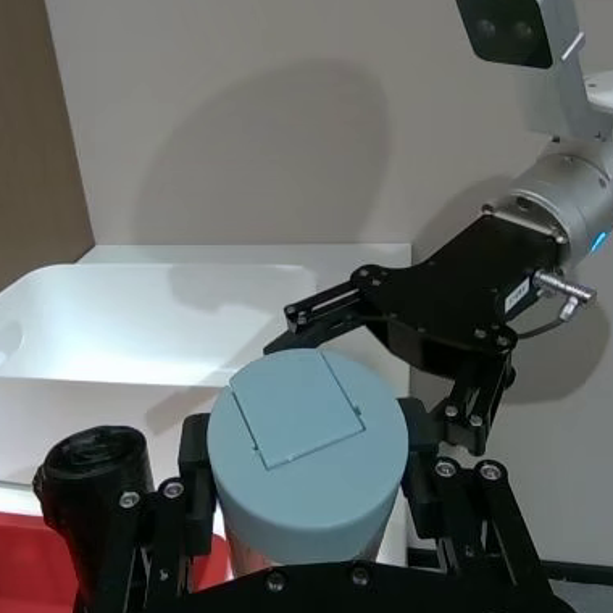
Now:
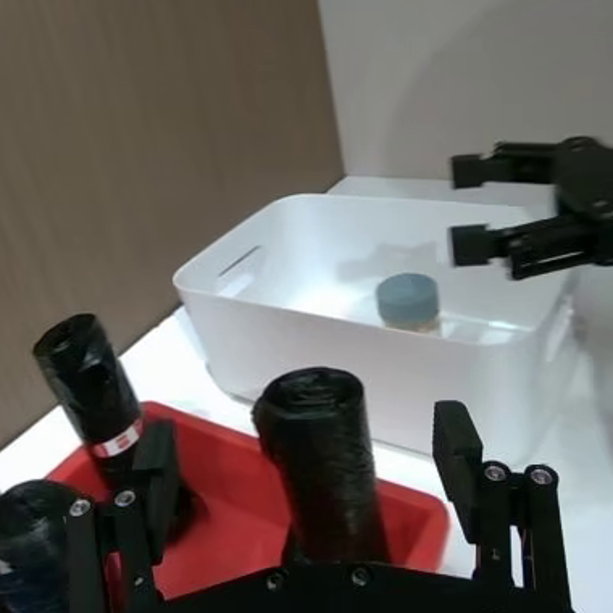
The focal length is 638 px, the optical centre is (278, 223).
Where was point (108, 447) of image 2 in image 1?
out of view
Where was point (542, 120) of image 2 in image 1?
[274, 186]
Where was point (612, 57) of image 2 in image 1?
[325, 133]
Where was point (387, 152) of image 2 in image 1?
[136, 219]
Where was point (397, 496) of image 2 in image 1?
hidden
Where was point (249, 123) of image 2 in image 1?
out of view
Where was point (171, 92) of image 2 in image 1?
out of view
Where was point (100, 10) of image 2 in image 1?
out of view
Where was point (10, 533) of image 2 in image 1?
out of view
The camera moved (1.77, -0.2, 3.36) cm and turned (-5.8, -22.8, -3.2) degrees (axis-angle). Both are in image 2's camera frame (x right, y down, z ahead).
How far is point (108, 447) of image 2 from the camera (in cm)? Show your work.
Match in image 1: out of view, so can't triangulate
Depth by eye ≈ 38.1 cm
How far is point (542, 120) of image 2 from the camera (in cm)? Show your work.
Match in image 1: (274, 186)
Lens distortion: small
With the camera's turn undone = (274, 186) rotated by (5.8, 22.8, 3.2) degrees = (548, 121)
Parallax in x = 548 − 542 = 6 px, too small to triangulate
Depth by eye ≈ 81.8 cm
